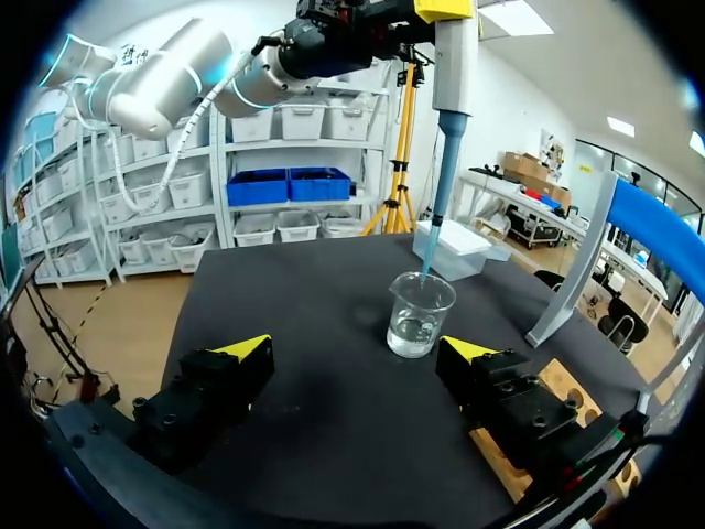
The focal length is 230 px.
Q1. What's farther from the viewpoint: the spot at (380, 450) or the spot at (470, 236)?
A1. the spot at (470, 236)

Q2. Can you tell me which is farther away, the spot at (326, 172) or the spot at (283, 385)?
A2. the spot at (326, 172)

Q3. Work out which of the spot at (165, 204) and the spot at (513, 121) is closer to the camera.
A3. the spot at (165, 204)

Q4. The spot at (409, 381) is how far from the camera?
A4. 8.6 inches

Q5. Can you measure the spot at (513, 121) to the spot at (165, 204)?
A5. 164.0 inches

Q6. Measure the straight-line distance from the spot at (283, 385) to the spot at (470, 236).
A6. 16.0 inches

